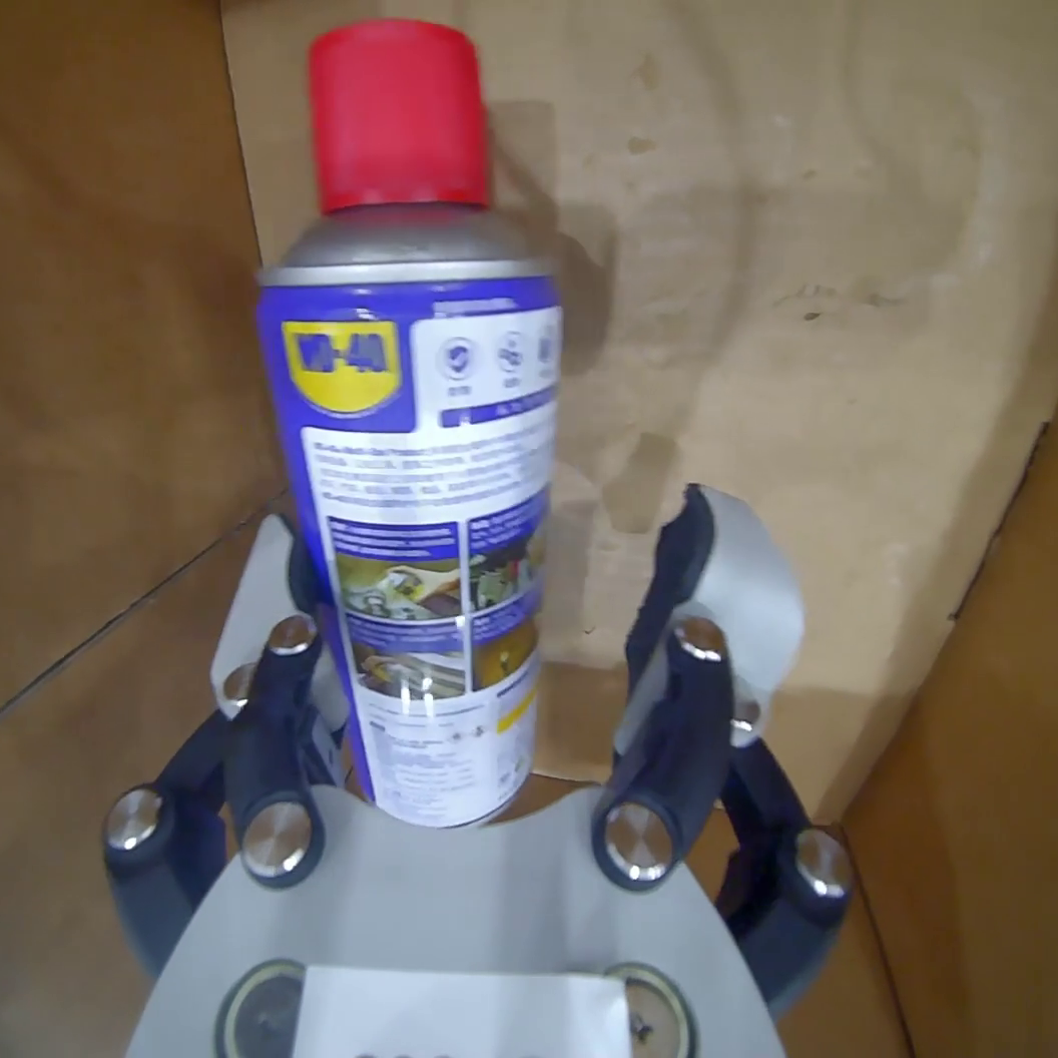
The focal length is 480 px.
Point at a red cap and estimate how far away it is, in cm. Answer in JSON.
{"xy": [397, 104], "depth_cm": 7.0}
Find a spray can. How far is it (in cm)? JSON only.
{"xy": [410, 321], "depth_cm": 7.1}
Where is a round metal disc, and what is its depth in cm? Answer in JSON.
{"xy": [659, 1012], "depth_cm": 4.3}
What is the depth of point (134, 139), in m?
0.10
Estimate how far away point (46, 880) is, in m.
0.09
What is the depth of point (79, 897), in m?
0.10
